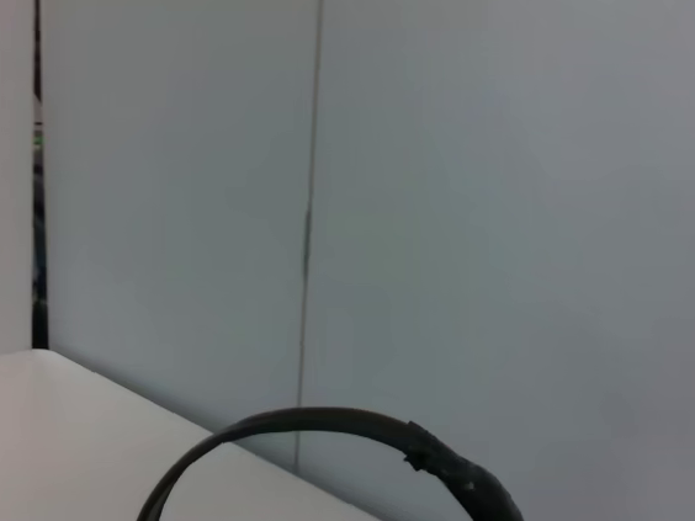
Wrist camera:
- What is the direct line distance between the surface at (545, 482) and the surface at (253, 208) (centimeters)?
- ~29.3 cm
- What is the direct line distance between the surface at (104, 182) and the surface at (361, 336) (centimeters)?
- ~34.3 cm
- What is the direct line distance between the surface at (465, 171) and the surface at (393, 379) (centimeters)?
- ~15.4 cm
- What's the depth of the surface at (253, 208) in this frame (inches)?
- ~23.1 in
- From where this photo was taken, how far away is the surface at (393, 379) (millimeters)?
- ~515 mm
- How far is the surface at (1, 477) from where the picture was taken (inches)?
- ~21.5 in
